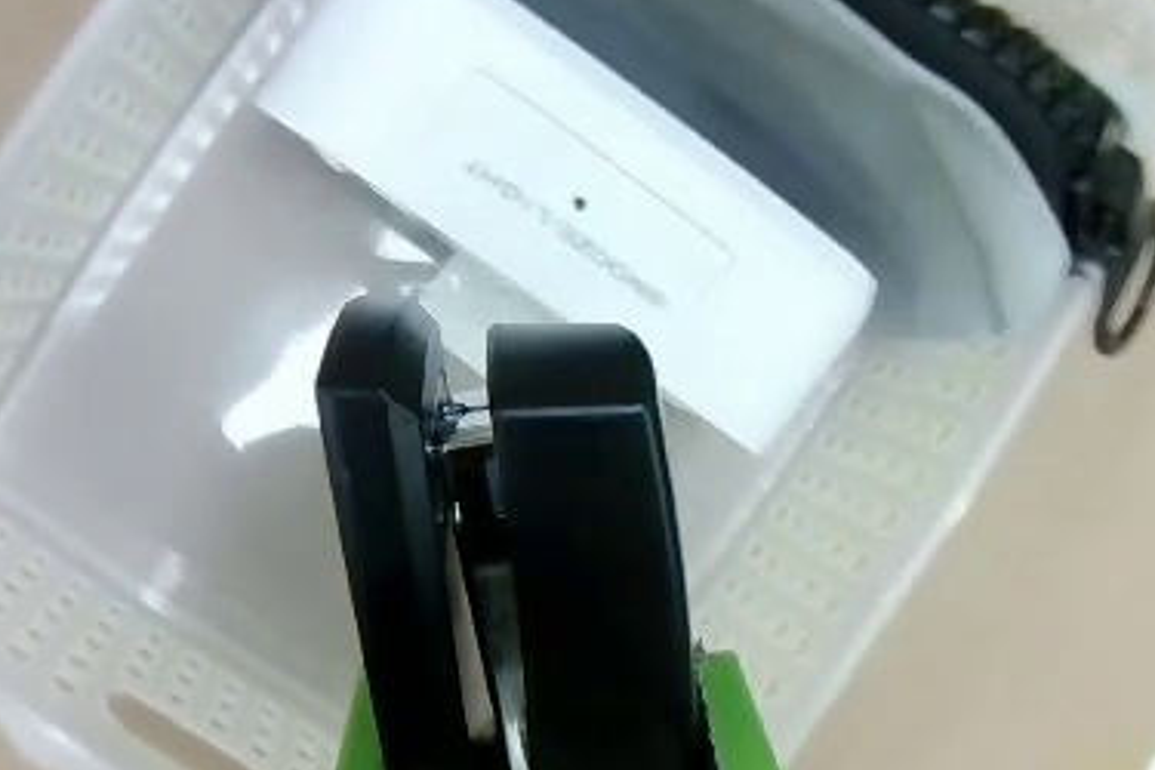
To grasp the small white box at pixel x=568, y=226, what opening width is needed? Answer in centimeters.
4.7 cm
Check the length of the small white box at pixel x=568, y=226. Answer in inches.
5.1 in
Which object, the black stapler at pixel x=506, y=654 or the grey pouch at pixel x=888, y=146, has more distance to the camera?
the grey pouch
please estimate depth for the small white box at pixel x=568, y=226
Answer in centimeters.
21.9 cm
